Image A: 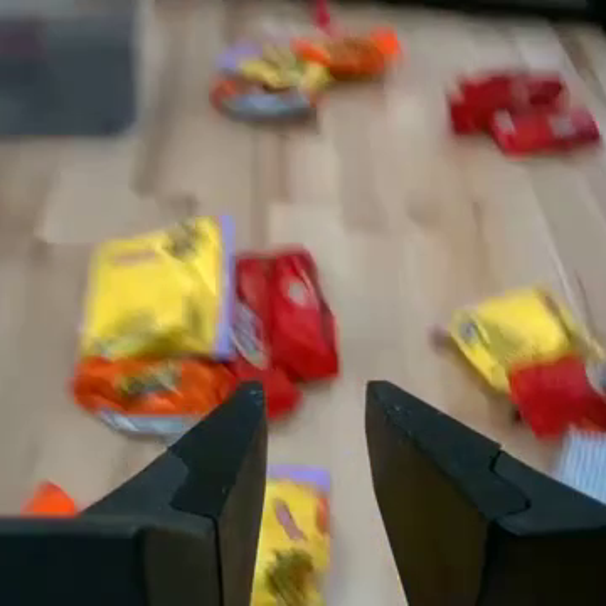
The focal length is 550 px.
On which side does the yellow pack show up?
left

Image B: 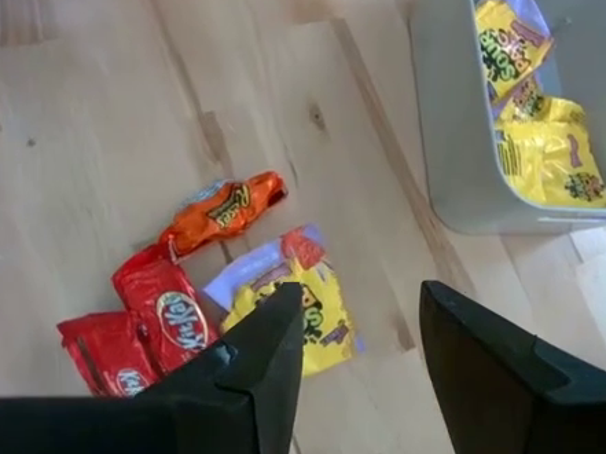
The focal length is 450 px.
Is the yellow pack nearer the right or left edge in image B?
right

